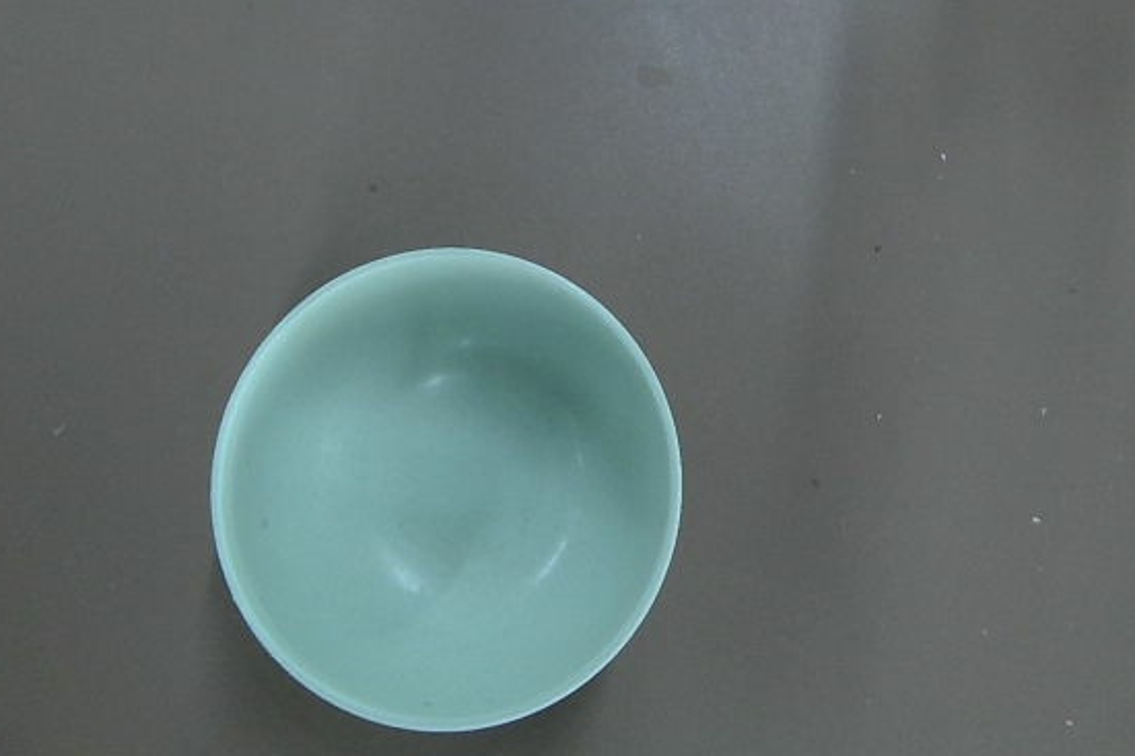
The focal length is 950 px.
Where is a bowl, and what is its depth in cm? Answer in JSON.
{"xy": [445, 472], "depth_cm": 32.3}
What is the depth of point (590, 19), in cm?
36.3
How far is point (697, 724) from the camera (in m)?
0.31
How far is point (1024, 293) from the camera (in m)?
0.34
